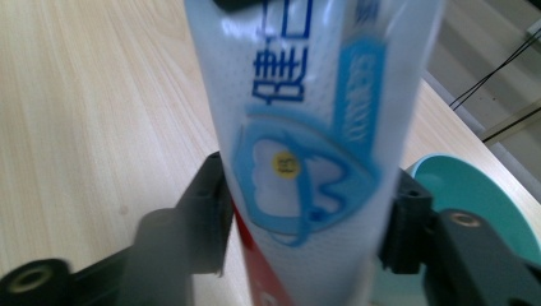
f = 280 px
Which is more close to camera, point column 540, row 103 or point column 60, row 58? Point column 60, row 58.
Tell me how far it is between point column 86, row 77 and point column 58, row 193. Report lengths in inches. 4.4 in.
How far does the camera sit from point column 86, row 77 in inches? 9.5 in.
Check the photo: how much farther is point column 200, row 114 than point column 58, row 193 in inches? 3.0 in.
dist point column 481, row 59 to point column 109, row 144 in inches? 58.2 in.
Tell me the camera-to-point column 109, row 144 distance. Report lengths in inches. 8.4 in.
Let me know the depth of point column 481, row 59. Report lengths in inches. 46.8 in.
